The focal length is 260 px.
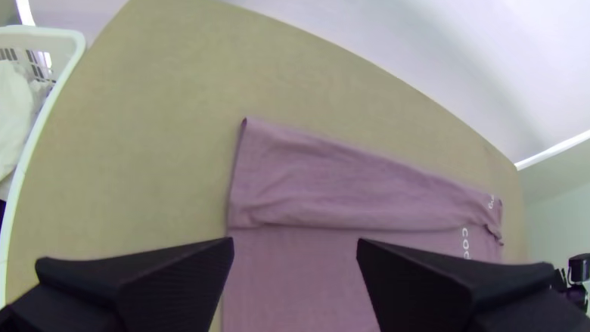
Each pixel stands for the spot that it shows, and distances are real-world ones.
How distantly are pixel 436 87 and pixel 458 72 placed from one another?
0.08 meters

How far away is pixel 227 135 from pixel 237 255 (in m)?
0.13

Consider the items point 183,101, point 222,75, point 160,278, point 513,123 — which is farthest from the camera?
point 513,123

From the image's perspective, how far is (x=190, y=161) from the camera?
0.865 ft

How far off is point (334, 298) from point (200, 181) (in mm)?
201

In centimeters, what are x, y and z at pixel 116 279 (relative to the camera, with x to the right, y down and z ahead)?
(-3.8, 2.4, 4.2)

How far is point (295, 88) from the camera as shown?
1.188 ft

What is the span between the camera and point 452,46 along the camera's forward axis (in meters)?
0.47

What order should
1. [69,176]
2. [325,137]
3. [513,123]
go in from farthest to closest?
[513,123] > [325,137] > [69,176]

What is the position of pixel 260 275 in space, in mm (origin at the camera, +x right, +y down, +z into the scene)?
(-35, 112, 250)

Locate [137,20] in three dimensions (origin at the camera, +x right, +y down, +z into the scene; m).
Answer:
(-0.234, -0.222, 0.293)

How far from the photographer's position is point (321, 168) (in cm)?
32.9

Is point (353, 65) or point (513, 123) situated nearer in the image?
point (353, 65)

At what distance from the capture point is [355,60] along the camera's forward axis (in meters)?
0.45

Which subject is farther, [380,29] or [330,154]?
[380,29]

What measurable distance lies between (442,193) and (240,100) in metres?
0.38

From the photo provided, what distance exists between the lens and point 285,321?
241 mm

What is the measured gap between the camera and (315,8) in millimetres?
452

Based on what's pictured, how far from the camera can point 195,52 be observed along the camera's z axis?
314 mm

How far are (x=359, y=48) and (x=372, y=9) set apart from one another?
0.11m

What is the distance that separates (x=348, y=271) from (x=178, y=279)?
26.8 centimetres

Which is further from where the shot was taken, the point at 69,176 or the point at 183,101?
the point at 183,101

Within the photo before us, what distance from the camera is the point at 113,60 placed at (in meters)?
0.26
